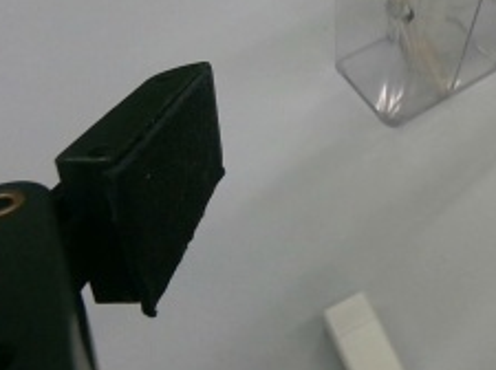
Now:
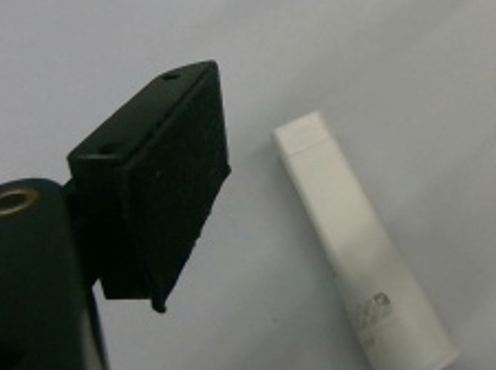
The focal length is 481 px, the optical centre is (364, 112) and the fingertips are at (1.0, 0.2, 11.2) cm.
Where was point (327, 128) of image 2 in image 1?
[371, 309]
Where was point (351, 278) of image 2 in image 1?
out of view
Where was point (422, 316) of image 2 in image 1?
out of view
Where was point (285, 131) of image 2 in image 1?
[334, 312]
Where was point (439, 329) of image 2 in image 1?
out of view
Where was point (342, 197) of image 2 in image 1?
out of view
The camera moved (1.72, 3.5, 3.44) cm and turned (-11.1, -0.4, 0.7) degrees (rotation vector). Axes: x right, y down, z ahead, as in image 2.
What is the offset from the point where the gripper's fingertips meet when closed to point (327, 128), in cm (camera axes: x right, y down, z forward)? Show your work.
In image 1: (371, 309)
Lens distortion: small
Corrected for the turn = (371, 309) rotated by (11.1, 0.4, -0.7) degrees = (376, 207)
Shift in y = 207 - 128 = 79 px
Pixels from centre = 207 - 112 = 95 px
Depth = (focal length * move down - pixels from centre * move ahead) / shift = (481 * 3.5 - 95 * 3.44) / 79 = (1683.5 - 326.8) / 79 = 1356.7 / 79 = 17.2 cm
Right of the camera = (x - centre x) * depth / focal length = (327 - 364) * 17.2 / 481 = -1.3 cm
Down from the camera = (y - centre y) * depth / focal length = (128 - 112) * 17.2 / 481 = 0.6 cm
Offset = (right, down, depth) - fingertips = (-1.3, 0.6, 17.2) - (1.0, 0.2, 11.2) = (-2.3, 0.4, 6.0) cm
Would closing now pinch that exact spot? no
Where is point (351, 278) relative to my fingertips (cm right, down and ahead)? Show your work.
In image 1: out of view, so can't triangulate
Depth by eye ≈ 14.3 cm
Right of the camera = (x - centre x) * depth / focal length = (351 - 364) * 14.3 / 481 = -0.4 cm
Down from the camera = (y - centre y) * depth / focal length = (278 - 112) * 14.3 / 481 = 4.9 cm
Offset = (right, down, depth) - fingertips = (-0.4, 4.9, 14.3) - (1.0, 0.2, 11.2) = (-1.4, 4.7, 3.1) cm
Would closing now pinch that exact spot? no
